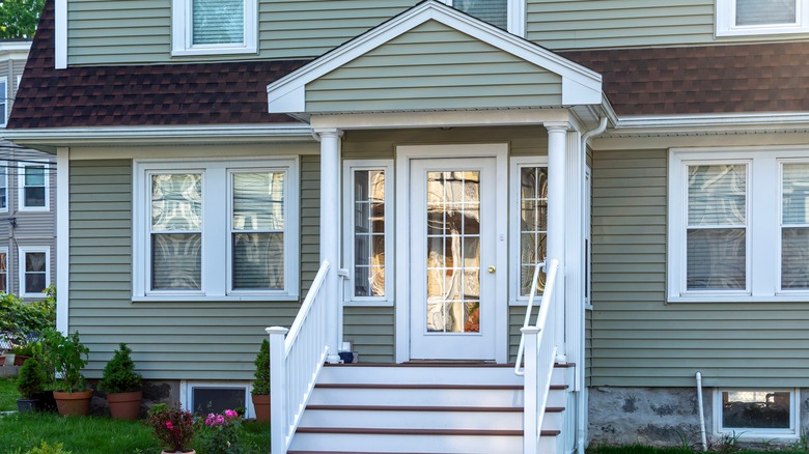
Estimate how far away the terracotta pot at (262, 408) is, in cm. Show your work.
Edges: (261, 394), (261, 422)
Actual size ~ 27.3 cm
Apparent size = 422 - 394 = 28 px
Focal length ~ 1100 px
Depth = focal length * actual size / apparent size = 1100 * 27.3 / 28 = 1072.5 cm
